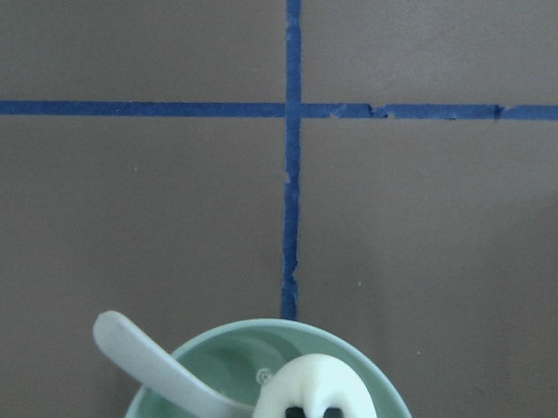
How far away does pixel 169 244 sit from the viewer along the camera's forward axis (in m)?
0.26

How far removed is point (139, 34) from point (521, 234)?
0.896ft

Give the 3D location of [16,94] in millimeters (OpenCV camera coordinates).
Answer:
(-174, -76, 281)

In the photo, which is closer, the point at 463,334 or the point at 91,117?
the point at 463,334

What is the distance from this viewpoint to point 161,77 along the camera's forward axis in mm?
277

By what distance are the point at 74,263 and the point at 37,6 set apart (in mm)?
181

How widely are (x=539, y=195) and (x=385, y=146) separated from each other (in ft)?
0.31

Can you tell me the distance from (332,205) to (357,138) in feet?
0.15

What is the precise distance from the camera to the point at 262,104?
0.888ft

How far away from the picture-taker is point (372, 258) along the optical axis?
0.830 ft

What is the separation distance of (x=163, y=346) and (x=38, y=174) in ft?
0.45

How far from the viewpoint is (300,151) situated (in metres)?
0.27

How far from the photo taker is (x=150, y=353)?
0.662 feet

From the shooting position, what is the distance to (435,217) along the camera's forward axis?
255 millimetres

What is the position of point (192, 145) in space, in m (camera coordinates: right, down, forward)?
(-0.055, -0.041, 0.269)

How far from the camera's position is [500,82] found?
26.6 cm

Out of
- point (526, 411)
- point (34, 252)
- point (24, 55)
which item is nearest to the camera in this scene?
point (526, 411)

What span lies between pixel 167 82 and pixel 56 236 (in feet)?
0.40

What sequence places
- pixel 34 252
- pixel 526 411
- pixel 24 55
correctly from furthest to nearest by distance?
1. pixel 24 55
2. pixel 34 252
3. pixel 526 411

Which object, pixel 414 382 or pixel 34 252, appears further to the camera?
pixel 34 252

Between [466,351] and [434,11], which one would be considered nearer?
[466,351]

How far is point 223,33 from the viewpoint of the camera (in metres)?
0.28

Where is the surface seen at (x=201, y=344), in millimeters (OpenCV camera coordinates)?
(-37, 64, 202)
